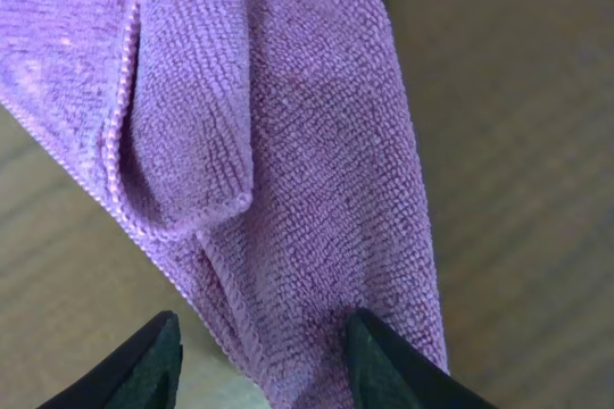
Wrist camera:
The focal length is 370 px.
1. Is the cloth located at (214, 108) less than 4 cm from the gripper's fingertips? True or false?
false
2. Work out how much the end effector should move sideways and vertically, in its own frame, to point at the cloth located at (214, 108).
left: 1.1 cm, up: 5.4 cm
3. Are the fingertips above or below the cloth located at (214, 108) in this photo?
below
